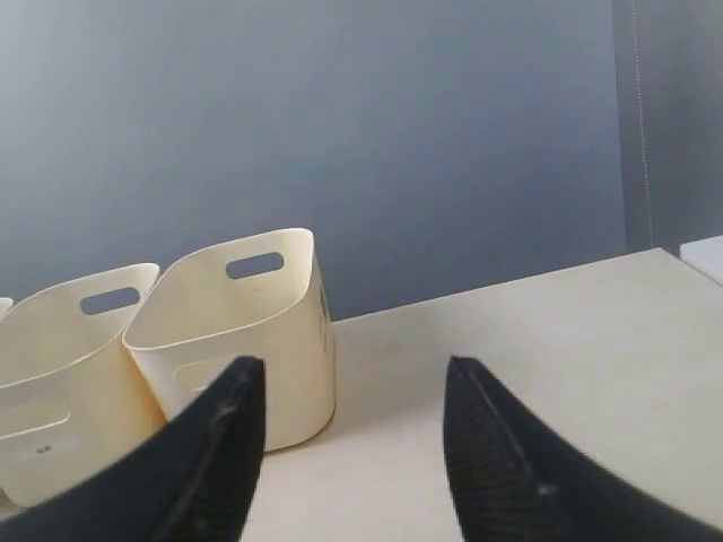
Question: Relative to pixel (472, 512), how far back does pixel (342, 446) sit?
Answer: 0.415m

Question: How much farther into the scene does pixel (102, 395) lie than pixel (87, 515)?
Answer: 0.437m

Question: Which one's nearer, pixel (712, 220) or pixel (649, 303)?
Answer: pixel (649, 303)

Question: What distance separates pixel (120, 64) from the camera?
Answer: 0.873m

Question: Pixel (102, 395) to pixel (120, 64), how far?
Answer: 0.577m

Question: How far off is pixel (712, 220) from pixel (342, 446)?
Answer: 0.705m

